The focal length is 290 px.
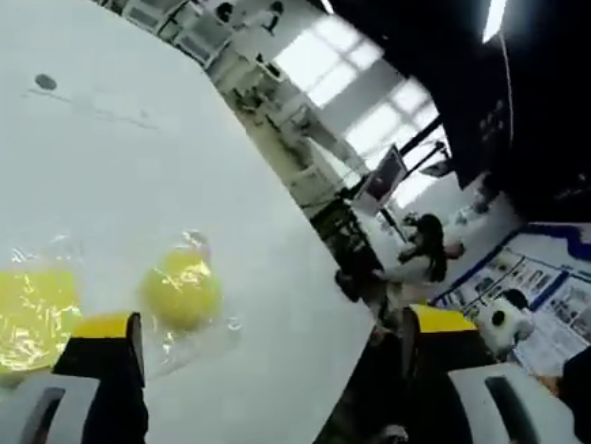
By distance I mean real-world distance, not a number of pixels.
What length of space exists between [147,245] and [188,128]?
0.372 m

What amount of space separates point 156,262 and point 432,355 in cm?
30.1

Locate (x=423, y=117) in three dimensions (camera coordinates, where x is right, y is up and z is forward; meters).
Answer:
(2.237, 1.716, 4.380)

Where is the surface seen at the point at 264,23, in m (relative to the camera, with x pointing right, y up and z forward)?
(-0.358, 2.470, 2.980)

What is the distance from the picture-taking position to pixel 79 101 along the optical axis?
0.316 m

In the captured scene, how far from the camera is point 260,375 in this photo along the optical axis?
1.049ft

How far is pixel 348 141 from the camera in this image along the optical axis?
476.6 cm

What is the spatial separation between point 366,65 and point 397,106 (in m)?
0.979

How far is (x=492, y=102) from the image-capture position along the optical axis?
75.2 centimetres

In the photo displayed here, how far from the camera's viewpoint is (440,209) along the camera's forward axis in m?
4.183

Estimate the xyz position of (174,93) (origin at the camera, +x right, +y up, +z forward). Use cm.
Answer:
(-30.7, 32.3, 63.4)

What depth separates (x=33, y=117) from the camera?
8.88 inches

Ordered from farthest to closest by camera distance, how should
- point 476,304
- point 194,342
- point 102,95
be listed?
point 476,304 > point 102,95 > point 194,342

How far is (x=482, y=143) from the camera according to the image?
2.919 feet

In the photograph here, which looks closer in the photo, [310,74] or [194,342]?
[194,342]

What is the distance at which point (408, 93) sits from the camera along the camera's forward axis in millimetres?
4431

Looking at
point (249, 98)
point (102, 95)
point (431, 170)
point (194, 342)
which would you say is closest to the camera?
point (194, 342)

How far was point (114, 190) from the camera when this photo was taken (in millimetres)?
303

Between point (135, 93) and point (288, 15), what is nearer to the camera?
point (135, 93)

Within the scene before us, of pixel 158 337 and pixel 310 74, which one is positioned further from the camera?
pixel 310 74

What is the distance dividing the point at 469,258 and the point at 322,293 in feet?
14.040

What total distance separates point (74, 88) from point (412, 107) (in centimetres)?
507.1

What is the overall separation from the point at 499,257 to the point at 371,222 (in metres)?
3.580
